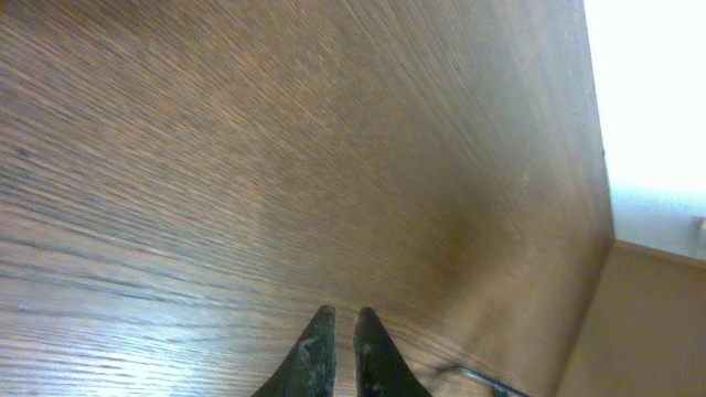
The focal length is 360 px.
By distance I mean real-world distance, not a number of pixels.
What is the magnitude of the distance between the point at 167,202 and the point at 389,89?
13.2 cm

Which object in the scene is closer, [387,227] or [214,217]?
[214,217]

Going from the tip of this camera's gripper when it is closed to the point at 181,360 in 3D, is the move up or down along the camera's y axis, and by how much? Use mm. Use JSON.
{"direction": "down", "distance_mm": 36}

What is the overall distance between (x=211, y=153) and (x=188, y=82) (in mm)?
28

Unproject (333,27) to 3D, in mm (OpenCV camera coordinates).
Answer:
(-10, -82, 169)

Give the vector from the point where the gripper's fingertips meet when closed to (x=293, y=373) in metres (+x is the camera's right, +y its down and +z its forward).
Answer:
(-0.009, -0.004, -0.034)

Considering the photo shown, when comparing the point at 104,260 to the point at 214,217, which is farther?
the point at 214,217

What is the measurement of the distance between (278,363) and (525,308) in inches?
15.96

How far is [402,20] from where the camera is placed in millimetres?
199

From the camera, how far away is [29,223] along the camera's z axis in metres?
0.109

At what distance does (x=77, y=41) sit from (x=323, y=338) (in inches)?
4.47

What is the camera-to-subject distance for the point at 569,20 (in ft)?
1.195

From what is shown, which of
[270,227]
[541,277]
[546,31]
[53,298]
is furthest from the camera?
[541,277]

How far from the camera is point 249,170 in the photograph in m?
0.156

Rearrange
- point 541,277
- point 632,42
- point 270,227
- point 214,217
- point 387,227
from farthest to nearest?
1. point 541,277
2. point 632,42
3. point 387,227
4. point 270,227
5. point 214,217

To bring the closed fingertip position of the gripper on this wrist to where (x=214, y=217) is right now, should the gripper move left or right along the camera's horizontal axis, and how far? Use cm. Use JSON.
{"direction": "left", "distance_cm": 5.7}

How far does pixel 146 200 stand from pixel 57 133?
3.3cm

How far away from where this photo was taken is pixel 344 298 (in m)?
0.219

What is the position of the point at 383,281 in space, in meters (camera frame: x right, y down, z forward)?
(0.020, 0.056, 0.244)

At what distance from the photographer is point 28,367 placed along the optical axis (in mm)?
117

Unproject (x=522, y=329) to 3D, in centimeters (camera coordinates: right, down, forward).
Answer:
(23.5, 18.1, 49.6)

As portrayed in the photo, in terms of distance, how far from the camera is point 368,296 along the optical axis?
0.236m

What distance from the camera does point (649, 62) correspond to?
416 mm

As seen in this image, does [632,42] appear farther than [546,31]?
Yes

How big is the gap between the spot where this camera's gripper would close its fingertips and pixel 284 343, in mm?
114

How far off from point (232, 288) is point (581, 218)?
60.8 cm

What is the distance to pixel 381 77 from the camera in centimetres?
19.8
